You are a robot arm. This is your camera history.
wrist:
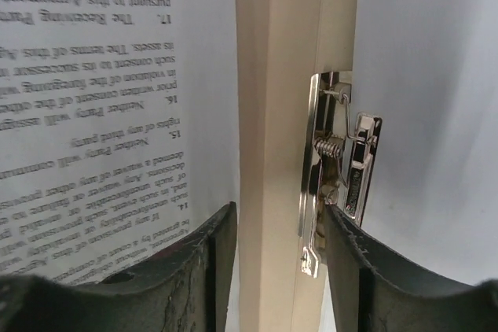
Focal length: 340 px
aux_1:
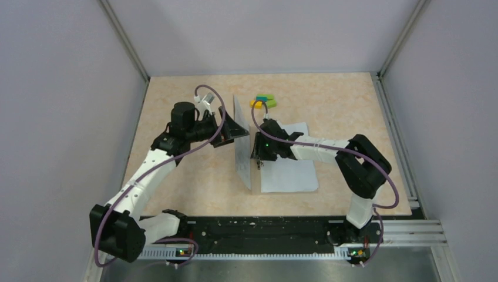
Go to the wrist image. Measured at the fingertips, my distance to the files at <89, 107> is 3.1 in.
